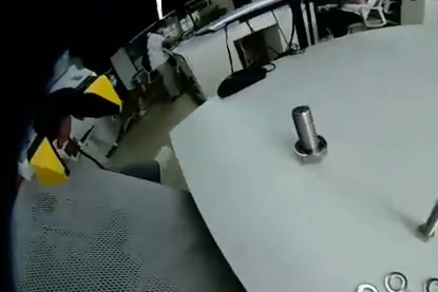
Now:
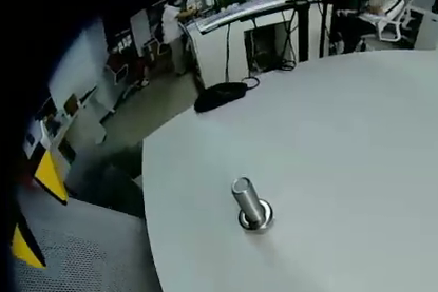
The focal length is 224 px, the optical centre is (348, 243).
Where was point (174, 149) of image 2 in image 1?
[206, 127]
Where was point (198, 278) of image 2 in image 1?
[254, 214]
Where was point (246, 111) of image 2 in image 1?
[269, 89]
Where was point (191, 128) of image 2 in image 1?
[218, 111]
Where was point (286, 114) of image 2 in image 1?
[311, 82]
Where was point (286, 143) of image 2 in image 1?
[319, 101]
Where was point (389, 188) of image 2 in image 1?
[421, 120]
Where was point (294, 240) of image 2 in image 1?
[349, 164]
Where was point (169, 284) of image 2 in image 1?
[220, 229]
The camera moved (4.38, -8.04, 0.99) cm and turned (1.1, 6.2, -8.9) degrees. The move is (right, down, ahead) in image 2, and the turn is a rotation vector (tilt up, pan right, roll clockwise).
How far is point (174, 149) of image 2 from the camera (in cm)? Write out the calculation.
Same point in image 1: (206, 127)
Lens distortion: too large to triangulate
Depth ~ 26.6 cm
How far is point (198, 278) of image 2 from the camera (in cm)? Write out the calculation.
Same point in image 1: (254, 214)
Lens distortion: too large to triangulate
Depth ~ 19.7 cm
